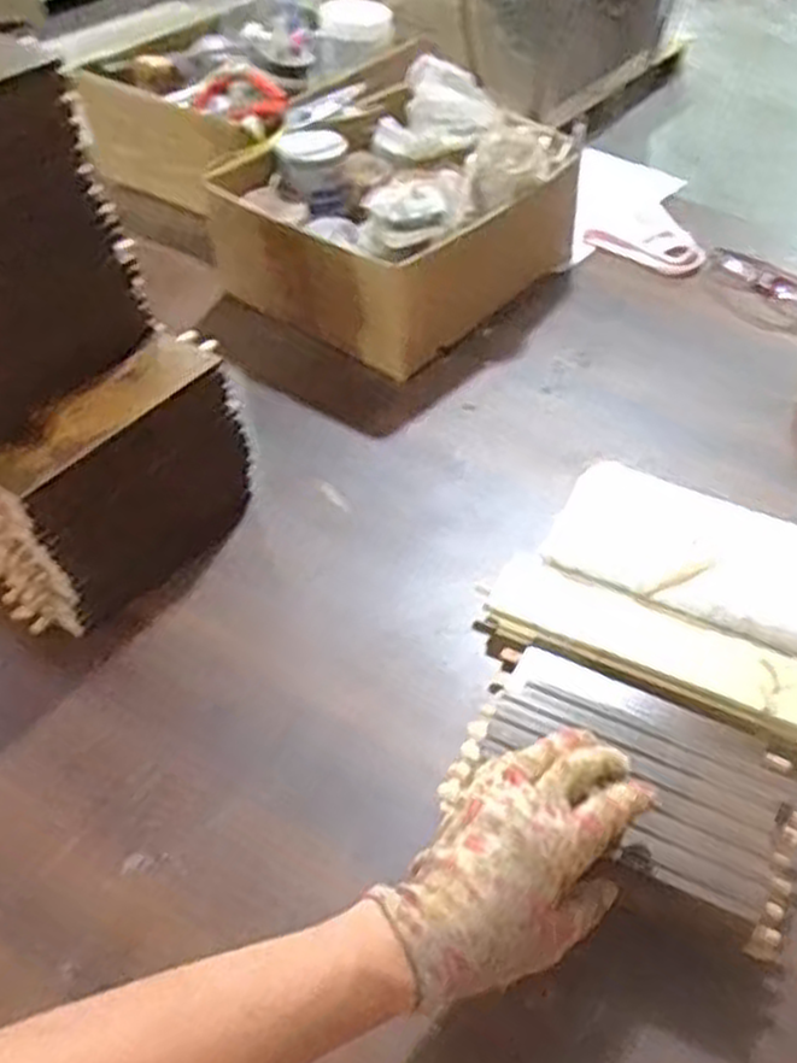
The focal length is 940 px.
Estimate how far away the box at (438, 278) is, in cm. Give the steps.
Opposite edges: (208, 233), (574, 233)
Real size: about 36.2 cm
Apparent size = 574 - 208 = 366 px
Depth = focal length * real size / apparent size = 940 * 36.2 / 366 = 93.0 cm
